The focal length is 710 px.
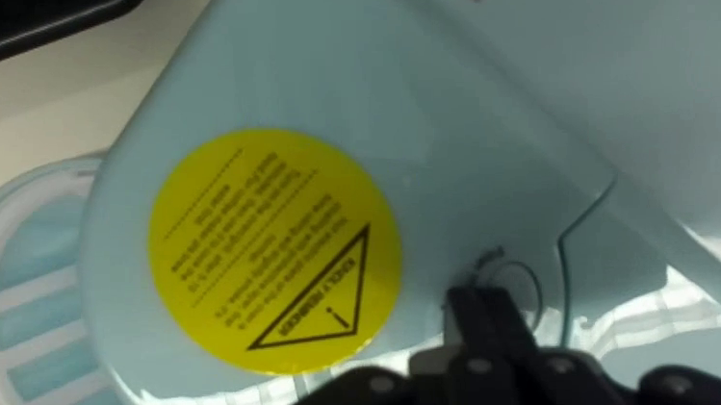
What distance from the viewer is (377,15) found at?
15.9cm

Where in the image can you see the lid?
(322, 61)

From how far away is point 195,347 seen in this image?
184 millimetres

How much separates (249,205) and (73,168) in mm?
59

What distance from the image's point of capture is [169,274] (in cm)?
18.0

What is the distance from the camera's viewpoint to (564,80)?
16.2 centimetres

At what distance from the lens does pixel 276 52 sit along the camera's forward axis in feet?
0.535

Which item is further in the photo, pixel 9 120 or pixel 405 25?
pixel 9 120

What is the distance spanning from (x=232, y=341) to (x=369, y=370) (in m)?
0.071

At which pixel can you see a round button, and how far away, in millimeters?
(522, 282), 168 millimeters

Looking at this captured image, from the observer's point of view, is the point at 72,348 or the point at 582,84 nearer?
the point at 582,84

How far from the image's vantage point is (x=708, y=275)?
166 millimetres

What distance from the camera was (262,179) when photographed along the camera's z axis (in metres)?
0.171

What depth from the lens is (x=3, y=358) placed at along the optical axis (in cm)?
21.9

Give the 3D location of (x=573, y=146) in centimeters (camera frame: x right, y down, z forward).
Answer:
(4.8, -1.3, 16.3)

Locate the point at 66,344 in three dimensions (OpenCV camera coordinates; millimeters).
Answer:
(-98, 48, 231)

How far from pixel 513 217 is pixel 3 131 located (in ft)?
1.084

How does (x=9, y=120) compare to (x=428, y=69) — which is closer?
(x=428, y=69)

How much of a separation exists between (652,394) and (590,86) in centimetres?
7.3
